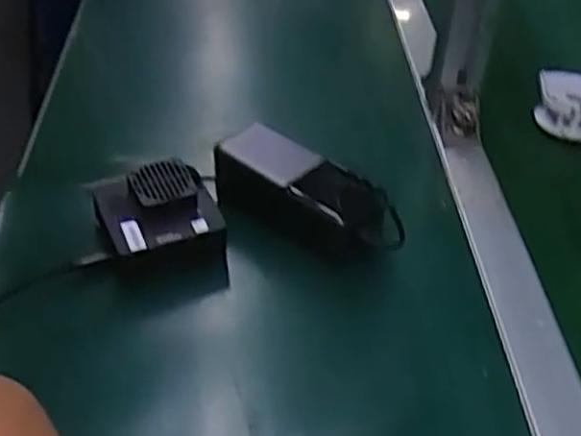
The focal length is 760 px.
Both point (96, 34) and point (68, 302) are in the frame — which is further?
point (96, 34)

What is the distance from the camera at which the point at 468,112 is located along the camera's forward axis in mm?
645

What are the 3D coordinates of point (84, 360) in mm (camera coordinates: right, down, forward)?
(-131, 91, 487)

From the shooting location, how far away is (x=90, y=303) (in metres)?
0.509

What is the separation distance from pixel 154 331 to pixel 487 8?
38.9 cm

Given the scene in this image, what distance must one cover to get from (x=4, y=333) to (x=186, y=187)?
15.1cm

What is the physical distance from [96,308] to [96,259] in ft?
0.119

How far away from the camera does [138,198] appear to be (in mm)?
526

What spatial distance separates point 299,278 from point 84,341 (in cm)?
15.1

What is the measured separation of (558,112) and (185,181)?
0.353 m

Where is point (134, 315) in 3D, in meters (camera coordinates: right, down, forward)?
(-0.105, 0.066, 0.516)

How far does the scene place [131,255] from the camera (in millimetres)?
511

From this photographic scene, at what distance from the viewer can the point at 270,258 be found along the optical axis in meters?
0.551

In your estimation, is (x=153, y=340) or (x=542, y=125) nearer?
(x=153, y=340)

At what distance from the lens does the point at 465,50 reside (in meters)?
0.657

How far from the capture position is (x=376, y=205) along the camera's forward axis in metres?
0.499

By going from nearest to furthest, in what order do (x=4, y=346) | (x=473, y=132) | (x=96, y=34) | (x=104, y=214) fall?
(x=4, y=346), (x=104, y=214), (x=473, y=132), (x=96, y=34)

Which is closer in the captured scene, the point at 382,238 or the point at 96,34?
the point at 382,238

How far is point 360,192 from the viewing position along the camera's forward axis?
0.505 metres

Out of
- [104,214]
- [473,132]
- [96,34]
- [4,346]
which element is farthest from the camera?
[96,34]

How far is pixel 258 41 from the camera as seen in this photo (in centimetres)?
99.8

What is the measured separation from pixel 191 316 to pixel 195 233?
0.057 m

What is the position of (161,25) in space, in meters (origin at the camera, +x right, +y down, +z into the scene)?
(-0.187, -0.281, 1.111)
